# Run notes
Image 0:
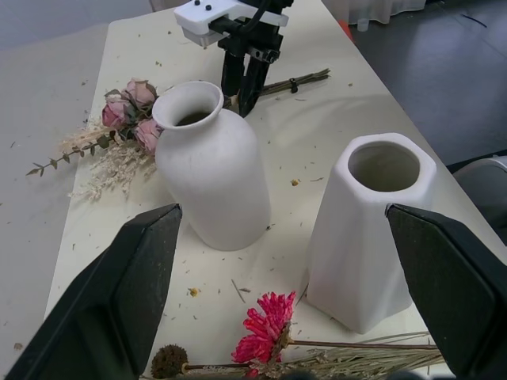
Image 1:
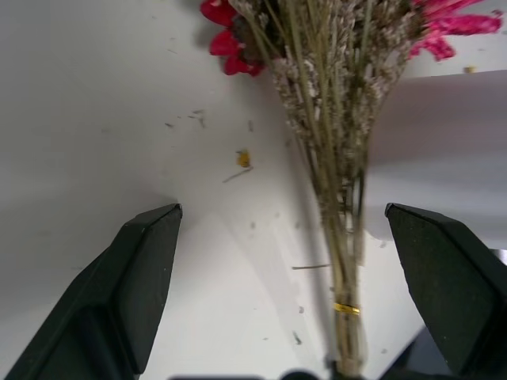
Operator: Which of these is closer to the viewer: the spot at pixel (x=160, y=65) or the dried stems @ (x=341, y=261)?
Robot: the spot at pixel (x=160, y=65)
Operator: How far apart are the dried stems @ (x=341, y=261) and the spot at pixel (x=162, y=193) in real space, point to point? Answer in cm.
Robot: roughly 7.3 cm
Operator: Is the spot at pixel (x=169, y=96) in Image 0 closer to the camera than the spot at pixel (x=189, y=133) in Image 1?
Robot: no
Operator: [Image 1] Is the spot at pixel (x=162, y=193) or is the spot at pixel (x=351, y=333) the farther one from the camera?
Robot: the spot at pixel (x=351, y=333)
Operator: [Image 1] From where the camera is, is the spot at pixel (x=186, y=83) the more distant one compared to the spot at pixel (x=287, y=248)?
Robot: no
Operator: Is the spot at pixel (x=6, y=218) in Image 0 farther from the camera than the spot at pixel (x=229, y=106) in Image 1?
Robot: yes
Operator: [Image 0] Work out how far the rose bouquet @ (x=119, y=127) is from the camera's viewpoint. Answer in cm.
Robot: roughly 33.5 cm
